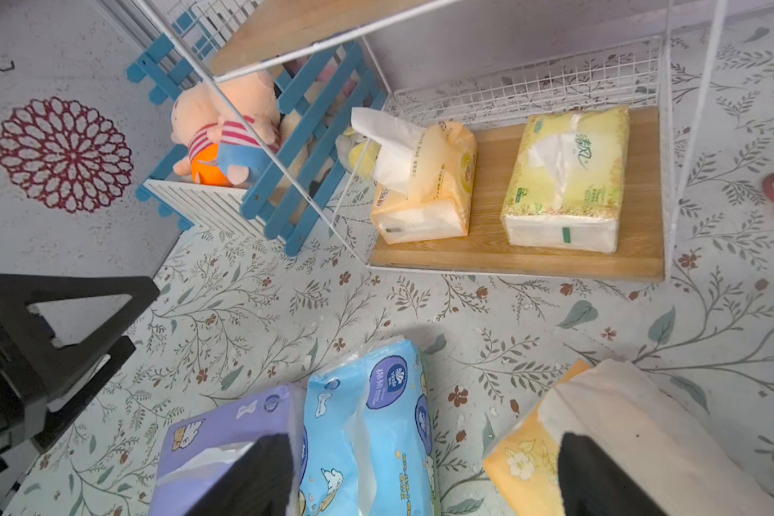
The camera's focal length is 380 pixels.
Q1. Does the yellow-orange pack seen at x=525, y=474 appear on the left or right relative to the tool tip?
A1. right

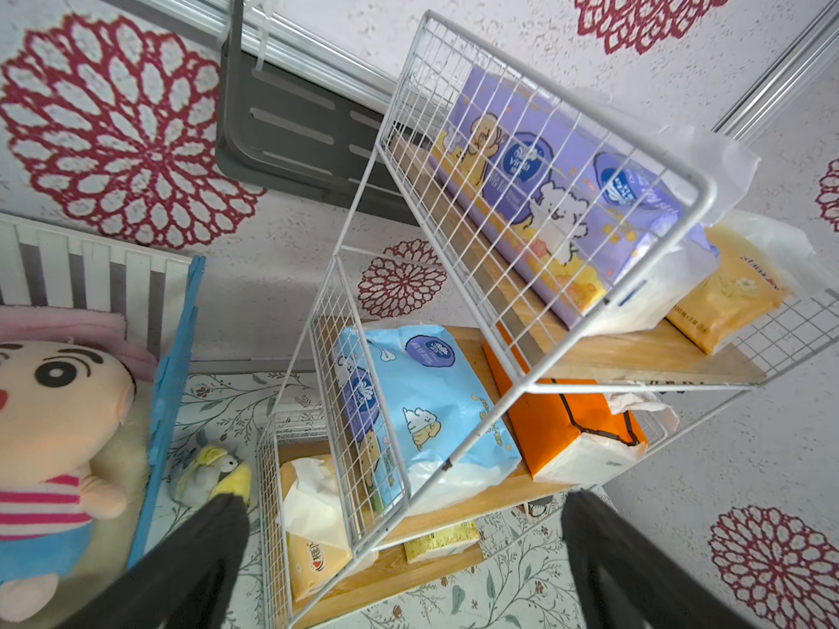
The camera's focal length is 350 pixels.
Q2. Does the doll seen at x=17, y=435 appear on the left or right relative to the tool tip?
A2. left

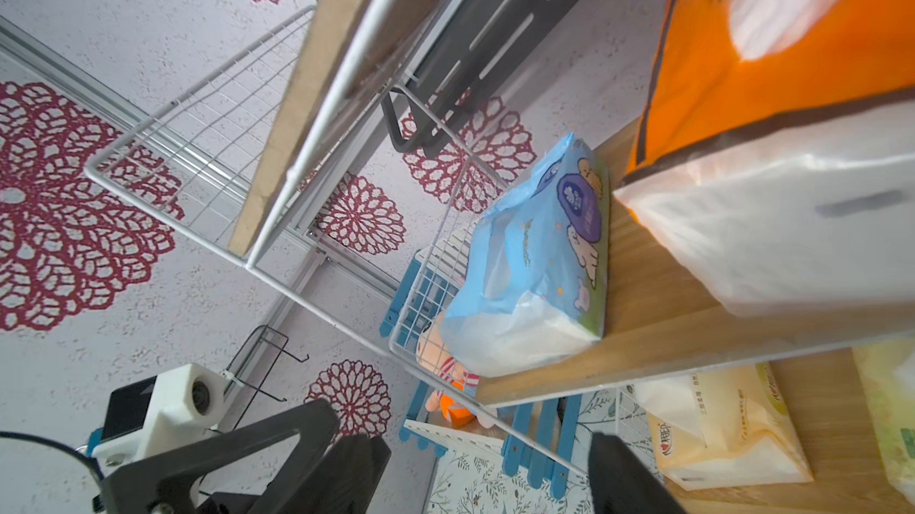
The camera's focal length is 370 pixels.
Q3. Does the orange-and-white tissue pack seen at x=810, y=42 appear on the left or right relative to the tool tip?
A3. right

